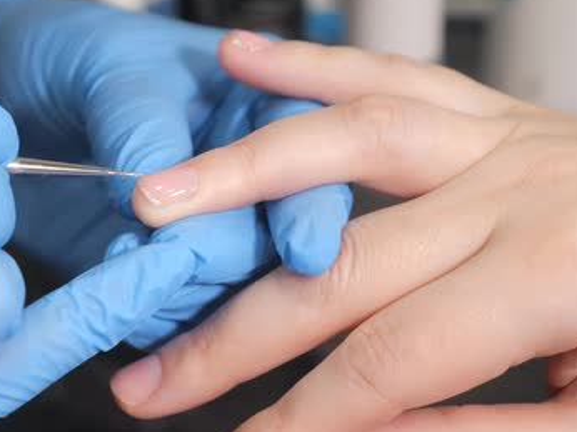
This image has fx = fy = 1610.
Q1. how far is it the metal tool shaft at [62, 169] to the point at [409, 324]
A. 7.6 cm B. 15.5 cm
A1. A

Q2. Less than 40 cm from the camera: is that where the metal tool shaft is?
A. No B. Yes
A2. B

Q3. Compute the depth of the point at [175, 140] in camera coordinates.
A. 10.6 cm B. 34.1 cm C. 19.0 cm D. 61.2 cm
A3. B

Q4. Tell me the distance between the point at [175, 140] and the point at [489, 140].
A. 6.8 cm B. 4.6 cm C. 2.1 cm D. 3.1 cm
A4. A

Q5. What is the depth value of the point at [289, 227]?
A. 32.2 cm B. 19.1 cm
A5. A

